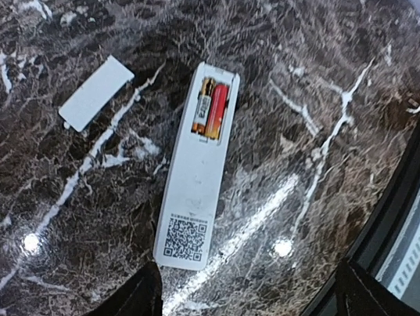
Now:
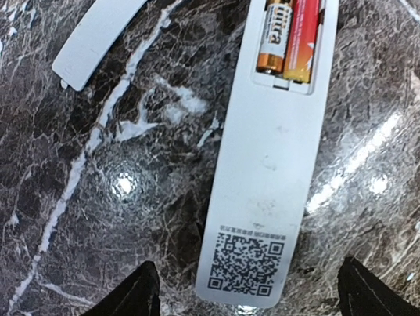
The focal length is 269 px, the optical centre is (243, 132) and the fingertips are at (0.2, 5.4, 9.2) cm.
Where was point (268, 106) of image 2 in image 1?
[197, 150]
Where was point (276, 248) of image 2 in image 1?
[202, 228]
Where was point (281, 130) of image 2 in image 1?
[203, 163]
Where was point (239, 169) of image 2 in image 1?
[182, 182]
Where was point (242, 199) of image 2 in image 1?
[183, 199]
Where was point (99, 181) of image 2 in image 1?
[87, 193]
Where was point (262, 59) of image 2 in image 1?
[194, 125]
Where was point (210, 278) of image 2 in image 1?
[164, 248]
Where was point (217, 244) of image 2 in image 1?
[169, 225]
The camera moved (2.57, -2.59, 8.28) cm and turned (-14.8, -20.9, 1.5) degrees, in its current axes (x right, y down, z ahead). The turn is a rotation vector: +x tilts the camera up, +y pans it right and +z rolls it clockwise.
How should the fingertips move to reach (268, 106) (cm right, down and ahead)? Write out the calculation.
In image 1: (197, 150)
Lens distortion: small
With the camera's turn undone = (197, 150) rotated by (14.8, 20.9, -1.5) degrees = (296, 79)
Disparity in x = 296 - 268 = 28 px
Pixels from centre = 296 - 243 = 53 px
Depth = (focal length * move right - pixels from centre * move ahead) / disparity = (269 * 2.57 - 53 * 8.28) / 28 = (691.33 - 438.84) / 28 = 252.49 / 28 = 9.0 cm
Right of the camera = (x - centre x) * depth / focal length = (268 - 243) * 9.0 / 269 = 0.8 cm
Down from the camera = (y - centre y) * depth / focal length = (106 - 132) * 9.0 / 269 = -0.9 cm
Offset = (right, down, depth) - fingertips = (0.8, -0.9, 9.0) - (0.2, 5.4, 9.2) = (0.6, -6.3, -0.2) cm
Between the fingers? no
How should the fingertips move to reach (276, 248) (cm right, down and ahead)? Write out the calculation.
In image 1: (202, 228)
Lens distortion: large, but it has little effect on this depth
With the camera's turn undone = (202, 228) rotated by (14.8, 20.9, -1.5) degrees = (303, 155)
Disparity in y = 155 - 248 = -93 px
Pixels from centre = 155 - 132 = 23 px
Depth = (focal length * move down - pixels from centre * move ahead) / disparity = (269 * (-2.59) - 23 * 8.28) / (-93) = (-696.71 - 190.44) / (-93) = -887.15 / (-93) = 9.5 cm
Right of the camera: about 1.3 cm
Down from the camera: about 4.4 cm
Offset = (right, down, depth) - fingertips = (1.3, 4.4, 9.5) - (0.2, 5.4, 9.2) = (1.1, -1.0, 0.3) cm
Between the fingers? maybe
